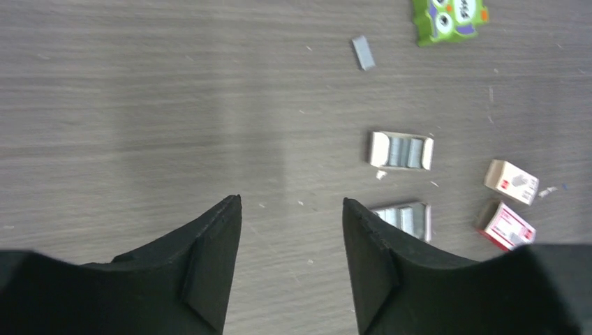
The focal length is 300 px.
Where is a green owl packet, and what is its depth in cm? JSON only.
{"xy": [447, 20], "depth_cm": 27.1}
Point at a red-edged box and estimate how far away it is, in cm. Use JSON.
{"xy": [502, 226], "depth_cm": 32.1}
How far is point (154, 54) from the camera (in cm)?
21.9
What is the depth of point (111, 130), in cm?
21.6
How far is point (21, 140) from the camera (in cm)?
20.1
